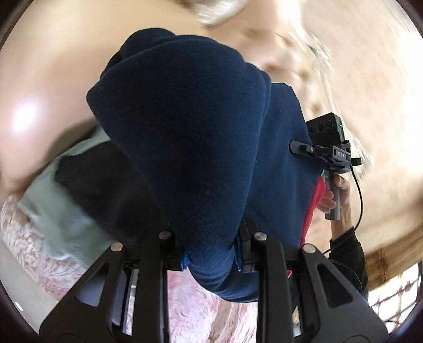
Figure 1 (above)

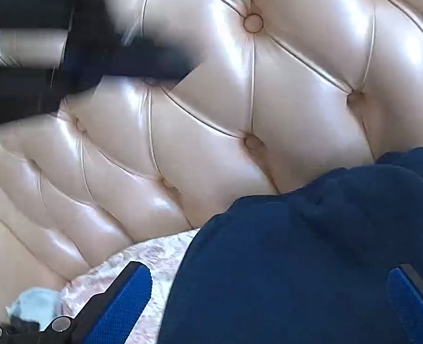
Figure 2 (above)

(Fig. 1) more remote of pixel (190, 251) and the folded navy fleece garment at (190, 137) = pixel (190, 251)
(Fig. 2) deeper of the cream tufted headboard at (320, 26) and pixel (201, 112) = pixel (201, 112)
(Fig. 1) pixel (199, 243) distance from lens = 3.0 in
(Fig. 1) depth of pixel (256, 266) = 2.9 in
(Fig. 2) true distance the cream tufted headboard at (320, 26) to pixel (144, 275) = 11.6 in
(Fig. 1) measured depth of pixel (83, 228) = 6.2 in
